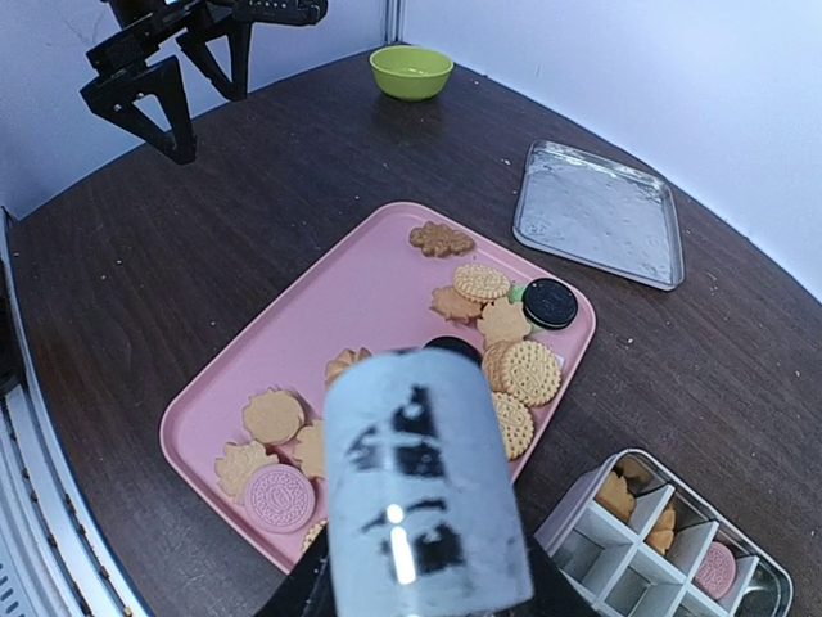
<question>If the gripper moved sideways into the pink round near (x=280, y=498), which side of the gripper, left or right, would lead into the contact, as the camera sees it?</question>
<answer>Left.</answer>
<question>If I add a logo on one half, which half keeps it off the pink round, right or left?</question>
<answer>Right.</answer>
